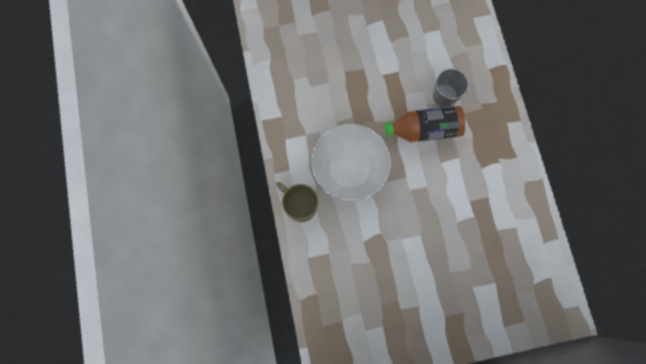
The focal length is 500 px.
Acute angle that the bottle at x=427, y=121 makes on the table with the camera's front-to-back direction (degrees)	85
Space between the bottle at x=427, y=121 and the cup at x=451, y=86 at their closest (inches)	0.3
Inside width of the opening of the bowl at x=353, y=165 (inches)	6.4
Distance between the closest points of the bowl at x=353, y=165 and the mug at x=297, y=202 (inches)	0.6
